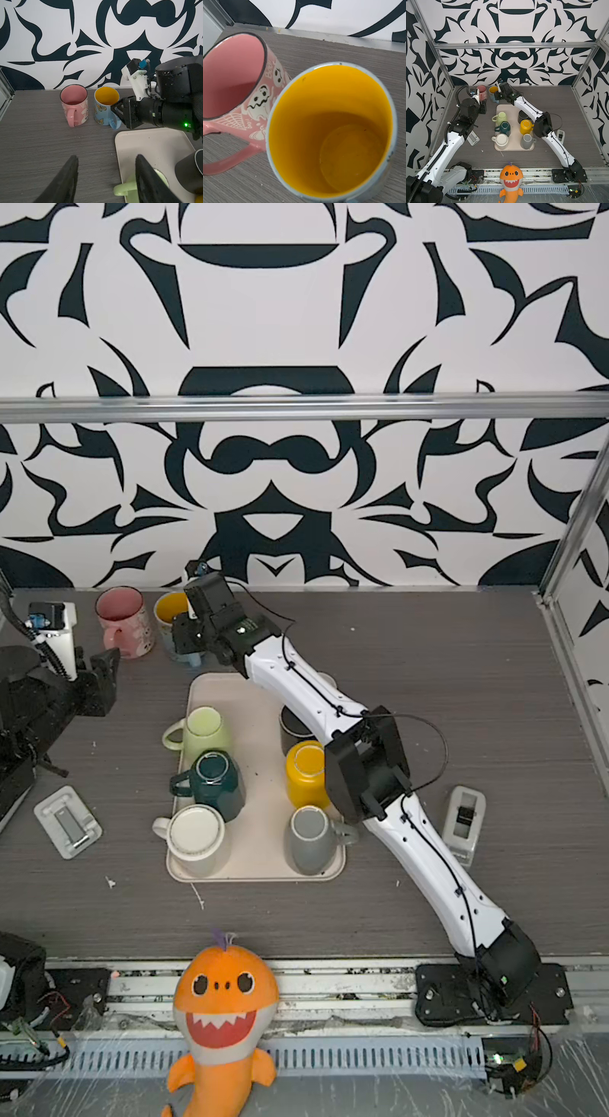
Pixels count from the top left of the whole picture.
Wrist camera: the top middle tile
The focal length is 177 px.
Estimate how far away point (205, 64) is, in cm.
18.0
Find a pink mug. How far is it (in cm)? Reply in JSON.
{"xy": [230, 78], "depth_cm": 20.0}
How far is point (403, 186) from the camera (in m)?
0.18
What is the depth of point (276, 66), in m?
0.16
